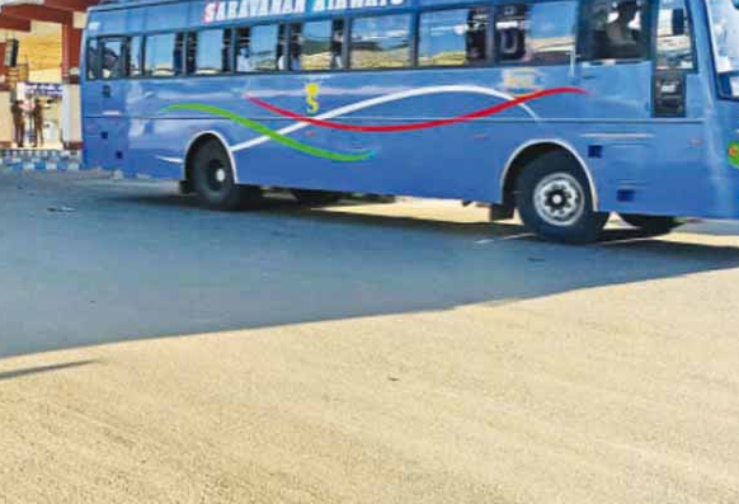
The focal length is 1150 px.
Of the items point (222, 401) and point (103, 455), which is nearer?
point (103, 455)

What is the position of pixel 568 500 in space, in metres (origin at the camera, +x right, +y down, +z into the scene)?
(0.68, 0.85, 3.98)

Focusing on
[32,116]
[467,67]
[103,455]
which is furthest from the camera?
[32,116]

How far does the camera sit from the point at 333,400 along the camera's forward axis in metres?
5.33

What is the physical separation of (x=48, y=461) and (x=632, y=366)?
3076 mm

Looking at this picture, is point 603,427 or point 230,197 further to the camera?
point 230,197

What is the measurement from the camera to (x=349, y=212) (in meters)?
15.5

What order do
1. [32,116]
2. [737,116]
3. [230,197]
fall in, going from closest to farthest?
[737,116], [230,197], [32,116]

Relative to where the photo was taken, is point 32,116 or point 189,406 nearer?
point 189,406

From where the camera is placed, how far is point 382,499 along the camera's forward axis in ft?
13.1

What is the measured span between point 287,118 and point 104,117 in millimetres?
4311

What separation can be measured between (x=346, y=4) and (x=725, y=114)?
517 cm

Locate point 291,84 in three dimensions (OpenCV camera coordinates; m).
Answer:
(-0.98, -2.10, 14.40)

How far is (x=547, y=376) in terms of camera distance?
19.1 feet

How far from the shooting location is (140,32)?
16.8 metres

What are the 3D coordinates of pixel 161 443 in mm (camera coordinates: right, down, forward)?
(-831, 767, 4634)

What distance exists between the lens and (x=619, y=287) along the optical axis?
343 inches

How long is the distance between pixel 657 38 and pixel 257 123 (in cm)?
600

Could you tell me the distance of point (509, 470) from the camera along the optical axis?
4316 millimetres

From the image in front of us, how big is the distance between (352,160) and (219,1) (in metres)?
3.49

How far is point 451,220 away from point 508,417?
936cm

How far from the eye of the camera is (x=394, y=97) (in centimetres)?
1311

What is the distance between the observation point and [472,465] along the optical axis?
4.37 meters
